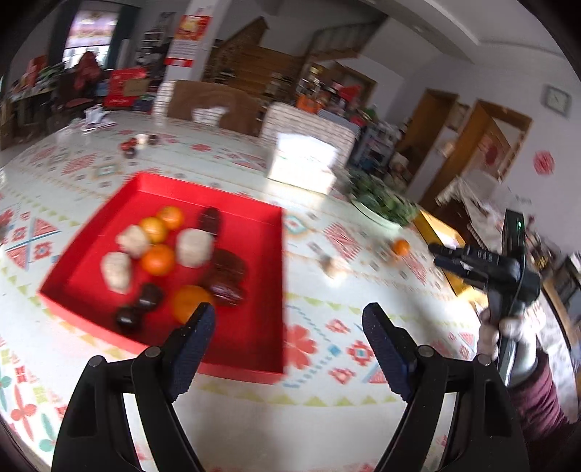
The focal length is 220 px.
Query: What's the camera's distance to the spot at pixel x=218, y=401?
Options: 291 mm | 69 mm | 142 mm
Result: 142 mm
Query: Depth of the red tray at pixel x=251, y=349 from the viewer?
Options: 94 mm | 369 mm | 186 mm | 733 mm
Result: 186 mm
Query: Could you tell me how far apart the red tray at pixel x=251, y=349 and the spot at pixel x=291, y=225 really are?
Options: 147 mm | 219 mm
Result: 219 mm
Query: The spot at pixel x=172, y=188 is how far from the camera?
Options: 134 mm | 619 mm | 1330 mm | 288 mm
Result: 288 mm
